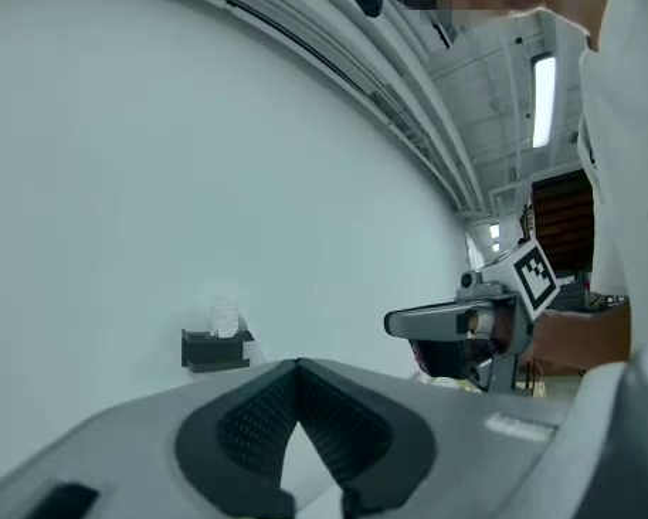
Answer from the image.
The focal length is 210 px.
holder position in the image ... (216, 349)
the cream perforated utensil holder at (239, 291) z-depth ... Cream perforated utensil holder not visible.
